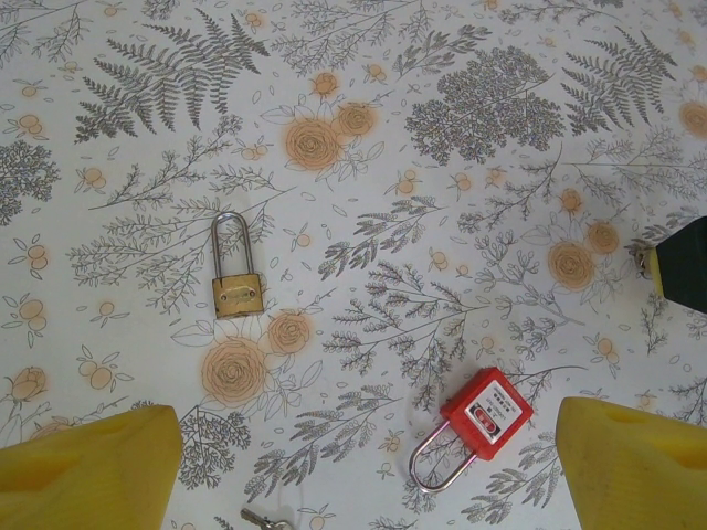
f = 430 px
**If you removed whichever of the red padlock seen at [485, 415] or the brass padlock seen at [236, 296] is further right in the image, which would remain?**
the brass padlock

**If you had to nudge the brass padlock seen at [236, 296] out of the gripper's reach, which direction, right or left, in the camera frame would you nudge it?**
left

